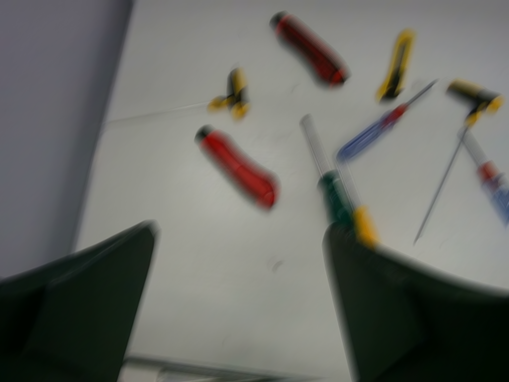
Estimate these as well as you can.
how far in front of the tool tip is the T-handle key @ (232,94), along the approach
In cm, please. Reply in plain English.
Roughly 33.5 cm.
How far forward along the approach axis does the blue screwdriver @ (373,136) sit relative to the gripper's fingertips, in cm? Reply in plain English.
Roughly 27.4 cm ahead of the tips.
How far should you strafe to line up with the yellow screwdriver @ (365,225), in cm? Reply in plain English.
It comes to 15.9 cm right.
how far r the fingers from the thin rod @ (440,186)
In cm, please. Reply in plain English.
That's about 40.4 cm.
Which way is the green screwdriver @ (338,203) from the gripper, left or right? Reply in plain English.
The answer is right.
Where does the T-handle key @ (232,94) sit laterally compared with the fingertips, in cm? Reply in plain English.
Probably 2.5 cm left.
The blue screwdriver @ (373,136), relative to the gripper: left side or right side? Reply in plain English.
I'm going with right.
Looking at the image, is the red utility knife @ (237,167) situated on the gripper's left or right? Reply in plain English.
Left, judging by the image.
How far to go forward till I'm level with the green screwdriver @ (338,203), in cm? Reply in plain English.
It's 17.8 cm.
